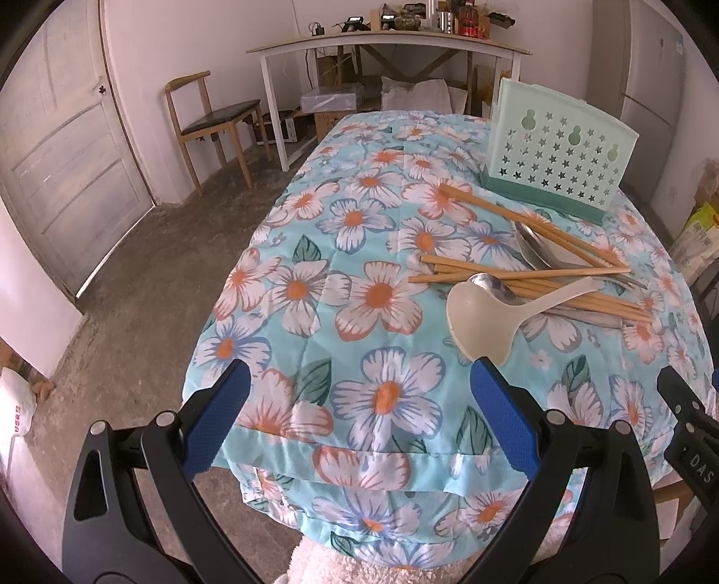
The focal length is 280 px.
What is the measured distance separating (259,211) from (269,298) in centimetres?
109.8

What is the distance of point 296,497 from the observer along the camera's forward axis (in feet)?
0.44

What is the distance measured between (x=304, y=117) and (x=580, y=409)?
81.50 inches

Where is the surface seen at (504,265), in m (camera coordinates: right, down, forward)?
(0.120, -0.017, 0.209)

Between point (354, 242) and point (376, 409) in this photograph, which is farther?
point (354, 242)

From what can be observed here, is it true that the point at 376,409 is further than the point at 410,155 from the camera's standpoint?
No

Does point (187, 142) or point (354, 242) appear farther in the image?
point (187, 142)

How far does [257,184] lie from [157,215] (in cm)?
66.1

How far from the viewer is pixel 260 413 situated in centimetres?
14.6

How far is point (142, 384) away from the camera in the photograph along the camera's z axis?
25.10 inches

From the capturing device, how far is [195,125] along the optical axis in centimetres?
107.5

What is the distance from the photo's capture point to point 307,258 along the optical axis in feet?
0.73

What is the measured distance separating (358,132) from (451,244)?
0.30m

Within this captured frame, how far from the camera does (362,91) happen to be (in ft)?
4.16

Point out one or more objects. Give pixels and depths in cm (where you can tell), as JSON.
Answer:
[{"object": "panelled door", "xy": [59, 171]}, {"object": "bare concrete floor", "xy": [135, 292], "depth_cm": 89.4}, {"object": "wooden chair", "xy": [211, 126], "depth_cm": 102.5}, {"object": "cluttered side table", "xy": [386, 37]}]

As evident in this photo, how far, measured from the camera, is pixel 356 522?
0.13 metres

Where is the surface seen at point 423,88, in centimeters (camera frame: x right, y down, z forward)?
(36.2, -114.4, 127.1)

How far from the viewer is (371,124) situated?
17.54 inches
